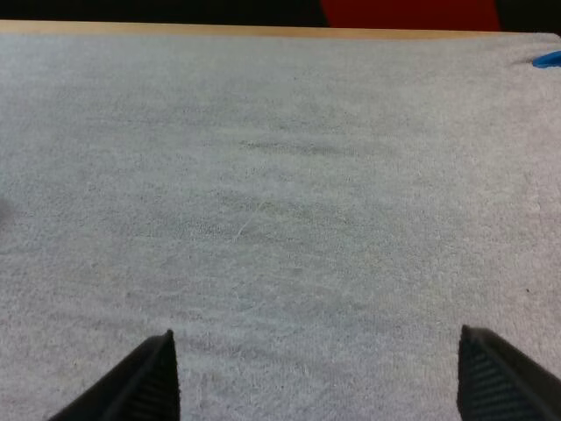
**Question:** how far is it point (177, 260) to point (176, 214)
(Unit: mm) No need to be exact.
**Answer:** 56 mm.

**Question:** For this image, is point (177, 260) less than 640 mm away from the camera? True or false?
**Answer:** True.

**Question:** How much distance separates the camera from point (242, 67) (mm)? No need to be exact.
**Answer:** 659 mm.

